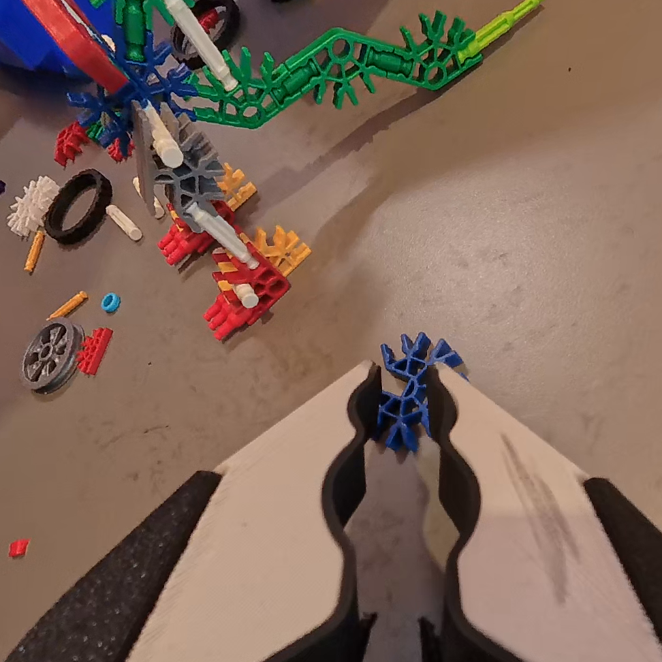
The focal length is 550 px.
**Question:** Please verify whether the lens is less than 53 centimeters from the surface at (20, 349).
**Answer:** yep

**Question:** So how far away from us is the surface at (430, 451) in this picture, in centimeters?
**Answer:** Roughly 15.9 centimeters.

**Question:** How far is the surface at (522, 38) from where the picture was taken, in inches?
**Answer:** About 8.7 inches.

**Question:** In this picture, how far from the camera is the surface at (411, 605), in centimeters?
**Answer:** Estimated at 13.9 centimeters.

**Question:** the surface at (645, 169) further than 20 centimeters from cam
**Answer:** nope

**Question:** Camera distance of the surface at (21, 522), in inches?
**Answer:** About 9.8 inches from the camera.

